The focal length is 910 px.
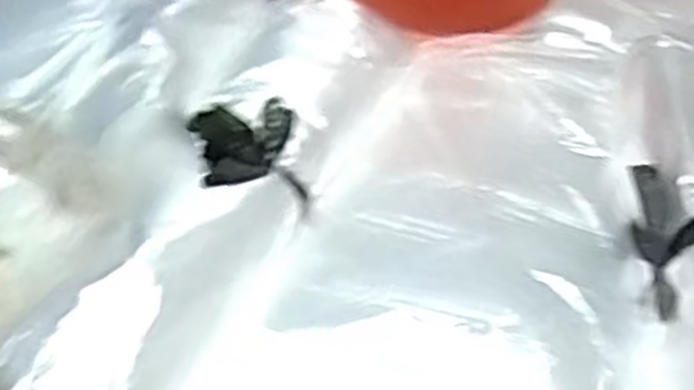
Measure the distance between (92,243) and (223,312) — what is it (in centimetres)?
8.0

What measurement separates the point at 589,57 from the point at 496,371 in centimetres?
26.0

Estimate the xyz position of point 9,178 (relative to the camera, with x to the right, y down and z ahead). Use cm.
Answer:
(-19.3, -0.9, 54.5)

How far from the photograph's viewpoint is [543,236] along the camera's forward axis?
512mm

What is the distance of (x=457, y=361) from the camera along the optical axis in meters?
0.452

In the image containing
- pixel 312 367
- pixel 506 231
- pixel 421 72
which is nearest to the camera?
pixel 312 367

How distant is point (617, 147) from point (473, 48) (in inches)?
4.54

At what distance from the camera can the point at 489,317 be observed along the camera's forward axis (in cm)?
46.9

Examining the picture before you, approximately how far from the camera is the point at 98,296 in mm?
455

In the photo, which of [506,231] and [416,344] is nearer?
[416,344]

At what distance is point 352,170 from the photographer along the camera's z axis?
538 mm

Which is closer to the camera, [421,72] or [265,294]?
[265,294]

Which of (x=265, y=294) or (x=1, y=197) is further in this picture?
(x=1, y=197)

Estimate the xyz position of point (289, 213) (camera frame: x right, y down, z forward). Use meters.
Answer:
(-0.032, 0.010, 0.513)

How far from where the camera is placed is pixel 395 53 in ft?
1.915

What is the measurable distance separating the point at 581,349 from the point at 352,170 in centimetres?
17.2

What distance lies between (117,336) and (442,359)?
159 millimetres

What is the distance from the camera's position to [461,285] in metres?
0.487

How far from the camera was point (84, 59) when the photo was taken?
53.4cm

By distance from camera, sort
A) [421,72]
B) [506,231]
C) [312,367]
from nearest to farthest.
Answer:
[312,367], [506,231], [421,72]

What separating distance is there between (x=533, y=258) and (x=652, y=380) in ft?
0.304

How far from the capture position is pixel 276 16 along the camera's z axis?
0.567 meters

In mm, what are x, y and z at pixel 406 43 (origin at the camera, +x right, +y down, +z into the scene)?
(39, -97, 589)
